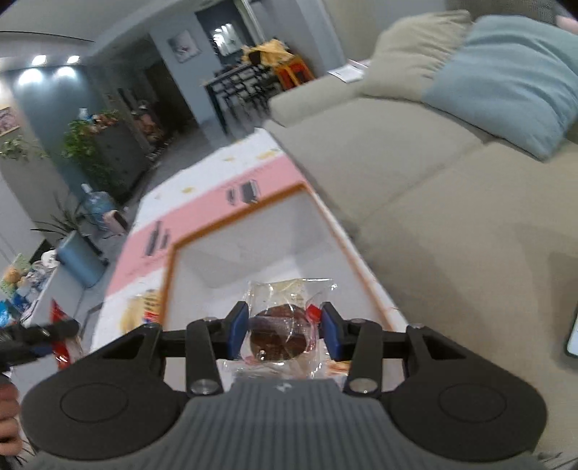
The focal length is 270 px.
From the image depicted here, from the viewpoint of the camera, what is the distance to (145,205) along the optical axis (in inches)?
38.99

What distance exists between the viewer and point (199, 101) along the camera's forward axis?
14.384 ft

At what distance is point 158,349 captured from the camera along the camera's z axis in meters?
0.077

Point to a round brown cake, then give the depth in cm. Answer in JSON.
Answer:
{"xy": [280, 334], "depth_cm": 11.9}

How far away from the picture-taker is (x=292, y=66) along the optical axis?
7.944ft

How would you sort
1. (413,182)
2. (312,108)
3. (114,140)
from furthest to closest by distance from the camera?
(114,140), (312,108), (413,182)

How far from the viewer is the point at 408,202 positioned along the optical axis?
42.4 cm

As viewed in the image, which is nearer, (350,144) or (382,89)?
(350,144)

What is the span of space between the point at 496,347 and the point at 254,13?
4687mm

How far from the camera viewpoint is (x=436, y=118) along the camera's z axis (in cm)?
57.2

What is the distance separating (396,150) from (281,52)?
2.734 metres

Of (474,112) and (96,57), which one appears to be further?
(96,57)

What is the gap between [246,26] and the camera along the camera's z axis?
3.792 metres

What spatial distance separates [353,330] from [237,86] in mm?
4499

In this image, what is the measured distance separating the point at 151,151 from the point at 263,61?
2587 mm

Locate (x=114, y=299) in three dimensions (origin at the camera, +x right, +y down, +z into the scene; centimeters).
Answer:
(-41.9, 13.4, 56.1)

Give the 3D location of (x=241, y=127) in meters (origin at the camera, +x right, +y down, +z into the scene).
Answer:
(-0.571, -1.516, 3.262)

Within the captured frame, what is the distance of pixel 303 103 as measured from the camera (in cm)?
104.7
